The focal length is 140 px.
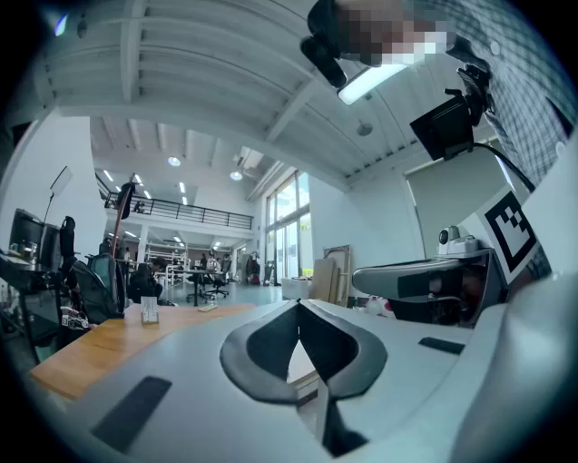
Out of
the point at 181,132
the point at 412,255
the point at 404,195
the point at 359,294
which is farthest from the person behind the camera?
the point at 181,132

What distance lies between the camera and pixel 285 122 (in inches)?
55.06

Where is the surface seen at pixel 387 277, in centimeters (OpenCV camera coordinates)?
(8.6, 4.0, 10.0)

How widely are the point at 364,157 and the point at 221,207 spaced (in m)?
5.995

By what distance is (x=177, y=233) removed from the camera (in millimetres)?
5116

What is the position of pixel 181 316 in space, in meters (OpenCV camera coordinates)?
(-0.691, 0.542, 0.676)

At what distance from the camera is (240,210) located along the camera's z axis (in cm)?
653.6

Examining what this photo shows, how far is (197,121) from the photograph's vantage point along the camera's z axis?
1.167m

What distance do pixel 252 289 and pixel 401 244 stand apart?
14.282ft

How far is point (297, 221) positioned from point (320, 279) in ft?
7.527

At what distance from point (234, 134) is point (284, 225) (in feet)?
13.050

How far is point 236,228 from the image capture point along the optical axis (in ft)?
20.859

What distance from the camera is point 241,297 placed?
10.823ft

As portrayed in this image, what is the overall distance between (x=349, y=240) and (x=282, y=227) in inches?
122.05

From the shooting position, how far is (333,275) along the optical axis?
2.634 metres

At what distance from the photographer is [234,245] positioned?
6469 millimetres

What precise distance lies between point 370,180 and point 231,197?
5917 millimetres

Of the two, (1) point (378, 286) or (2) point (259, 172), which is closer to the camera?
(1) point (378, 286)

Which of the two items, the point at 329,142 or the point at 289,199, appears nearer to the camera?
the point at 329,142

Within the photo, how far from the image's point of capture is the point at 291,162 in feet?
6.609

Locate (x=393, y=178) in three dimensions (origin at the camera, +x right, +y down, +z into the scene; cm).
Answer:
(193.1, -99.6, 208.1)

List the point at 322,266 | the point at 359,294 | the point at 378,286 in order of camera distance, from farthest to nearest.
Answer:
the point at 322,266 → the point at 359,294 → the point at 378,286

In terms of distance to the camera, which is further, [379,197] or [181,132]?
[181,132]
